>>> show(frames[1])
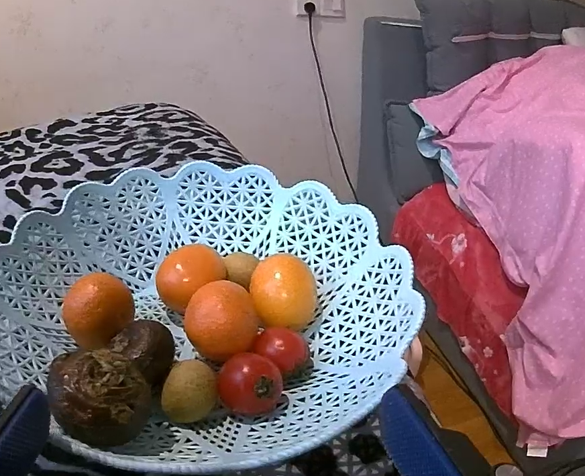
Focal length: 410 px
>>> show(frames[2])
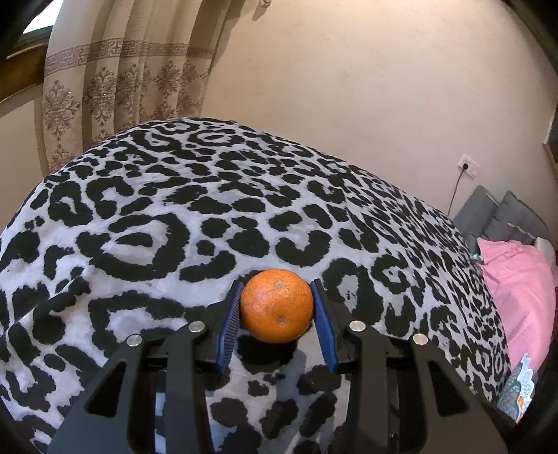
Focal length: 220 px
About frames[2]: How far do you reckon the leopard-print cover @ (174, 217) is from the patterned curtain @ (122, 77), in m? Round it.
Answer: 0.51
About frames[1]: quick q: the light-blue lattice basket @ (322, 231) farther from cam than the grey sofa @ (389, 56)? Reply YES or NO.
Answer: NO.
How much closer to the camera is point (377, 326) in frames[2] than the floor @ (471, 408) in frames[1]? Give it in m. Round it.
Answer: 0.84
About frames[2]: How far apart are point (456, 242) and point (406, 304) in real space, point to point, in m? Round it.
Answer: 0.32
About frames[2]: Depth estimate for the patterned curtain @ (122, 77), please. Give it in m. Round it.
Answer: 0.33
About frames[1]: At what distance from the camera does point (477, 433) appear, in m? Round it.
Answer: 0.93
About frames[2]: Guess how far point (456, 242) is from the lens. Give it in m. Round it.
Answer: 0.36
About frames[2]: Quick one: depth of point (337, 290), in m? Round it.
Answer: 0.18
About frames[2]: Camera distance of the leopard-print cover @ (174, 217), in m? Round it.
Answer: 0.17
